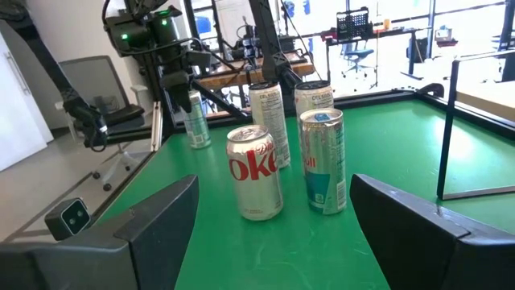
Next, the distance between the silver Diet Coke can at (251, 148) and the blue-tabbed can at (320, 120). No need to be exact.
~4 inches
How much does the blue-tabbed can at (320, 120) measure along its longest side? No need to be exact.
~6 inches
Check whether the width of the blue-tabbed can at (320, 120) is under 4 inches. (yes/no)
yes
